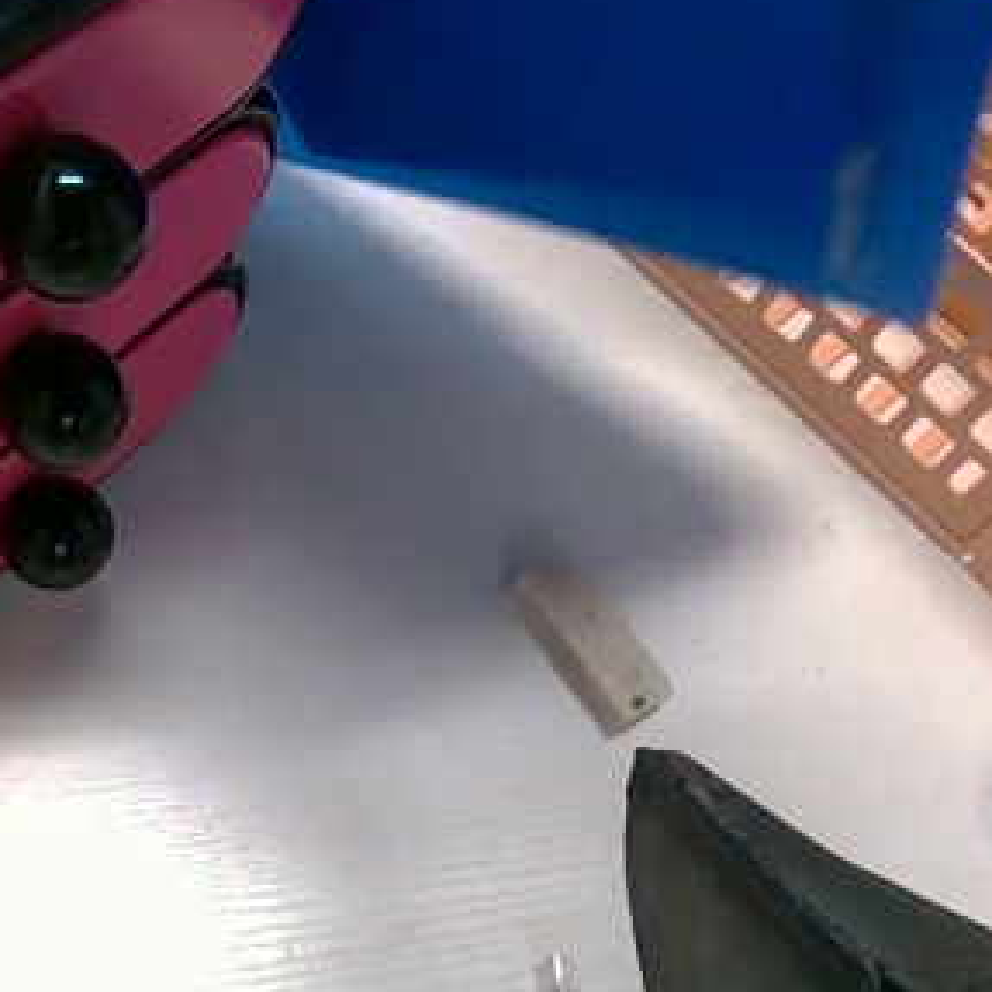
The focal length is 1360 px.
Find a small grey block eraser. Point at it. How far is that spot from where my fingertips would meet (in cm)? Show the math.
Where the fingertips would meet: at (284, 778), depth: about 14.9 cm
Small grey block eraser: at (572, 613), depth: about 40.4 cm
Forward = object depth - fingertip depth = 40.4 - 14.9 = 25.5 cm
Right of the fingertips: about 7.6 cm
Down from the fingertips: about -2.0 cm
Straight-line distance = sqrt(forward^2 + right^2 + down^2) = sqrt(25.5^2 + 7.6^2 + (-2.0)^2) = 26.7 cm
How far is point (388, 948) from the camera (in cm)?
35.8
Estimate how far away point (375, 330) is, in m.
0.449
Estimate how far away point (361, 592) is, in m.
0.404
